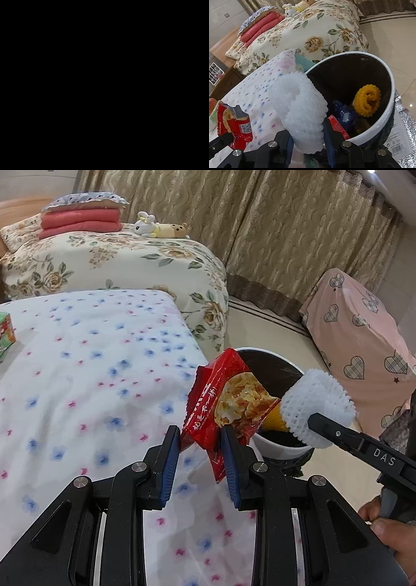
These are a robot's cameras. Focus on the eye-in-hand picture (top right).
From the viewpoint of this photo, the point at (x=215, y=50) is 128.3 centimetres away.
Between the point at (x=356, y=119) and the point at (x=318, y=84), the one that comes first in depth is the point at (x=356, y=119).
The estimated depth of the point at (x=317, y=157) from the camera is 16.7 centimetres.
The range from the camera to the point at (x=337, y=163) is 6.0 centimetres.
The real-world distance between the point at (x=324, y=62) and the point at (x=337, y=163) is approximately 24.1 centimetres.
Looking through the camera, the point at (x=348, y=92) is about 31.1 centimetres away.
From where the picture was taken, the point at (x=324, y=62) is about 28.0 centimetres away.
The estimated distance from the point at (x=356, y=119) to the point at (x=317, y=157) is 12.5 centimetres.
